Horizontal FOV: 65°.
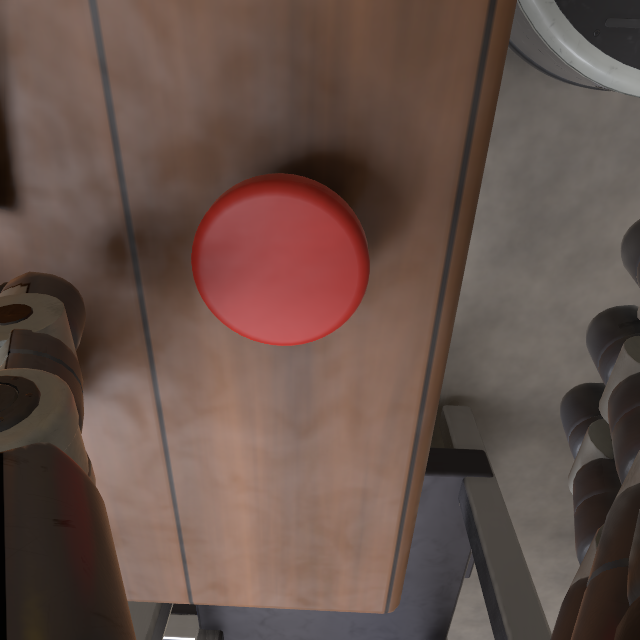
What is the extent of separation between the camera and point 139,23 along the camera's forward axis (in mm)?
153

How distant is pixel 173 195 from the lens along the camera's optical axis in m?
0.179

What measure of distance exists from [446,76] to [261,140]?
0.207 feet

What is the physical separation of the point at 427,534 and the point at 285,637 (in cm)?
53.8

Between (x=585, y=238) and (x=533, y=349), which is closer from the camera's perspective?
(x=585, y=238)

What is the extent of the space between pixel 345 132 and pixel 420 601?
1306 mm

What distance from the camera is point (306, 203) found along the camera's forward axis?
0.465 feet

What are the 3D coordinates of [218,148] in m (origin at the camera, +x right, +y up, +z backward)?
(-0.035, 0.059, -0.171)

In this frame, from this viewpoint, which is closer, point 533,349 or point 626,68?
point 626,68

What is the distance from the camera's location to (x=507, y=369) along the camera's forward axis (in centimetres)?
120.2

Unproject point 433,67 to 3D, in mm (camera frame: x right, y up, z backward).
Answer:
(36, 79, -157)

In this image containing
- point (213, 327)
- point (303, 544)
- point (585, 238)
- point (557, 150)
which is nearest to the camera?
point (213, 327)

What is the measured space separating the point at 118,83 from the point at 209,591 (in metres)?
0.277

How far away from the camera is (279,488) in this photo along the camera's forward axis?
0.253 metres

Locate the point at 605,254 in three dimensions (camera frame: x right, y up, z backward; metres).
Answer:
(0.602, 0.138, -1.049)

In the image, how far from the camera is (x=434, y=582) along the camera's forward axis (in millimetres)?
1172

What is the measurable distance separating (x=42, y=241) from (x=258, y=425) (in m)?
0.119

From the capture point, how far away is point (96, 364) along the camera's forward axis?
21.8cm

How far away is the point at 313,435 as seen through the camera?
235mm

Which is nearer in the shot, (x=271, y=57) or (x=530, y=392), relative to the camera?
(x=271, y=57)

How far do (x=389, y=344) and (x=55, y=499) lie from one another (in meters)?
0.148

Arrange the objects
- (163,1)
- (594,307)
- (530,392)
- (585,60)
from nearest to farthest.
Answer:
(163,1)
(585,60)
(594,307)
(530,392)

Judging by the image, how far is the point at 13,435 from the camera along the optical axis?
0.090 meters
